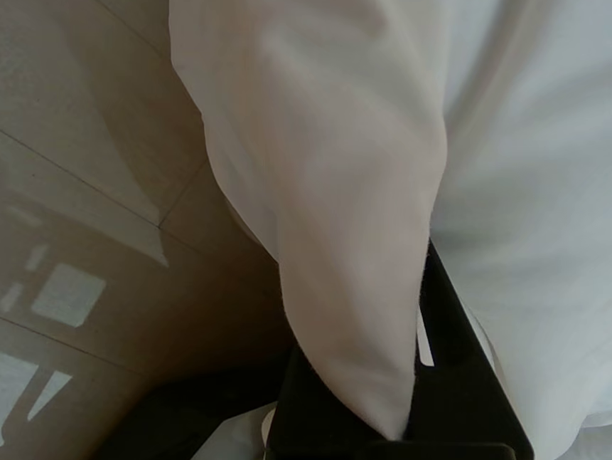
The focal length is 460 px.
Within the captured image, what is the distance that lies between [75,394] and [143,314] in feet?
0.452

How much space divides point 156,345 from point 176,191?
229mm

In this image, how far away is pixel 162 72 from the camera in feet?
2.028

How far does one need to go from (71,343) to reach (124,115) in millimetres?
309

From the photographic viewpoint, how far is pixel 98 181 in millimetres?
608

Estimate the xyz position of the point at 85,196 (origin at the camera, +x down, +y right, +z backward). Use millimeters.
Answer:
(-42, -280, -604)

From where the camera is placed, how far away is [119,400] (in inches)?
26.45

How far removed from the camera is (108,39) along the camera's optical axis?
58.4 centimetres

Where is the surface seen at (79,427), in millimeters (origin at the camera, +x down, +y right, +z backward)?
(276, -316, -652)

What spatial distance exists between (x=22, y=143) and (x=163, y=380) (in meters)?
0.375

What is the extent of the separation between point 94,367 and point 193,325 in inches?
5.66

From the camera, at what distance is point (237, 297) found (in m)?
0.734

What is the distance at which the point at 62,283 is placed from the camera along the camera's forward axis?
2.000 ft

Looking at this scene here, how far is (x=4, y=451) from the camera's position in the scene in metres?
0.611

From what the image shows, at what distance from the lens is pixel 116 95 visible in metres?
0.600

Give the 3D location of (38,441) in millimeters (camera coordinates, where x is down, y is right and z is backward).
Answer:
(285, -359, -629)

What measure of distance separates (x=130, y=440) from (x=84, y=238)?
0.910ft

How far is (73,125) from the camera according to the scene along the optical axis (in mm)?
583
